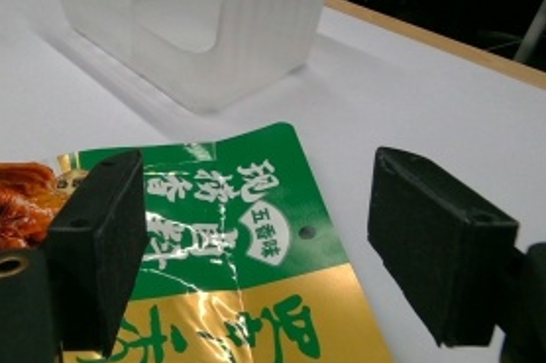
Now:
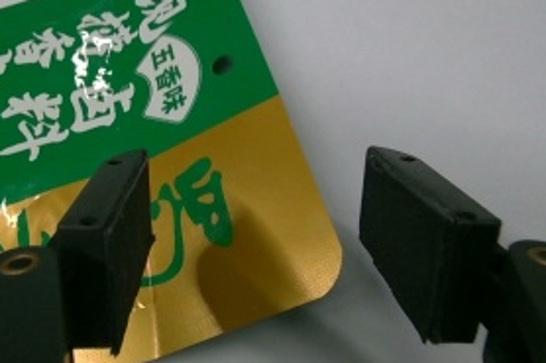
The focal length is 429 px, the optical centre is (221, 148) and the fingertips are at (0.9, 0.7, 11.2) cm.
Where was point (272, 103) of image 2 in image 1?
[345, 267]
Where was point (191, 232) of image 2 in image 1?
[288, 345]
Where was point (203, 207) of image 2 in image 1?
[297, 329]
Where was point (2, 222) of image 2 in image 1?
[138, 311]
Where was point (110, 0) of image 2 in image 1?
[218, 163]
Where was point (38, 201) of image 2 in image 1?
[166, 301]
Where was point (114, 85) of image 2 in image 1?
[222, 226]
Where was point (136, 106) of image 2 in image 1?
[240, 246]
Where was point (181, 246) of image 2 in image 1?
[280, 354]
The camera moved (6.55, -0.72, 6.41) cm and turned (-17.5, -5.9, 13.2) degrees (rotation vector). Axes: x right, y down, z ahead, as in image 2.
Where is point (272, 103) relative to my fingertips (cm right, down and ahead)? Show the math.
Match in image 1: (345, 267)
Lens distortion: small
Corrected for the turn = (345, 267) rotated by (17.5, 5.9, -13.2) degrees = (400, 99)
Parallax in x = 400 - 272 = 128 px
Pixels from centre = 400 - 221 = 179 px
Depth = (focal length * move right - pixels from centre * move ahead) / parallax = (429 * 6.55 - 179 * 6.41) / 128 = (2809.95 - 1147.39) / 128 = 1662.56 / 128 = 13.0 cm
Right of the camera = (x - centre x) * depth / focal length = (272 - 221) * 13.0 / 429 = 1.5 cm
Down from the camera = (y - centre y) * depth / focal length = (103 - 148) * 13.0 / 429 = -1.4 cm
Offset = (right, down, depth) - fingertips = (1.5, -1.4, 13.0) - (0.9, 0.7, 11.2) = (0.6, -2.1, 1.8) cm
Would the fingertips close on that exact spot? no
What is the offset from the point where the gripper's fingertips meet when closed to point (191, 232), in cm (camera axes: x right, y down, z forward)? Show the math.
Match in image 1: (288, 345)
Lens distortion: small
Corrected for the turn = (288, 345) rotated by (17.5, 5.9, -13.2) degrees = (353, 182)
Parallax in x = 353 - 191 = 162 px
Pixels from centre = 353 - 221 = 132 px
Depth = (focal length * move right - pixels from centre * move ahead) / parallax = (429 * 6.55 - 132 * 6.41) / 162 = (2809.95 - 846.12) / 162 = 1963.83 / 162 = 12.1 cm
Right of the camera = (x - centre x) * depth / focal length = (191 - 221) * 12.1 / 429 = -0.8 cm
Down from the camera = (y - centre y) * depth / focal length = (232 - 148) * 12.1 / 429 = 2.4 cm
Offset = (right, down, depth) - fingertips = (-0.8, 2.4, 12.1) - (0.9, 0.7, 11.2) = (-1.7, 1.7, 0.9) cm
Would the fingertips close on that exact spot? no
